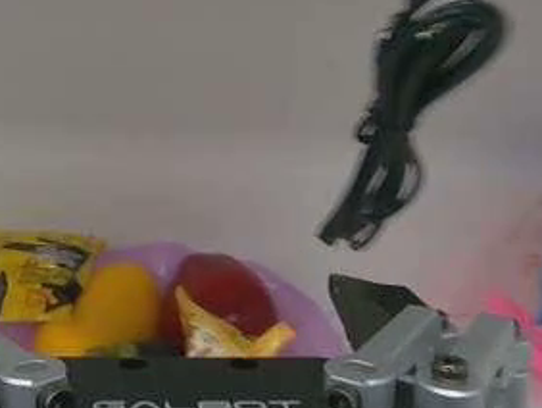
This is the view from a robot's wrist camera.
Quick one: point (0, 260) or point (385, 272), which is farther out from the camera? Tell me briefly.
Farther: point (385, 272)
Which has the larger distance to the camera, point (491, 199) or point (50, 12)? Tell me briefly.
Point (491, 199), I'd say.
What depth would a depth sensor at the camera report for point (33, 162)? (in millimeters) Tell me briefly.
Maybe 525 millimetres.
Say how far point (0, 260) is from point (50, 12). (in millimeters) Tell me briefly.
roughly 171 millimetres
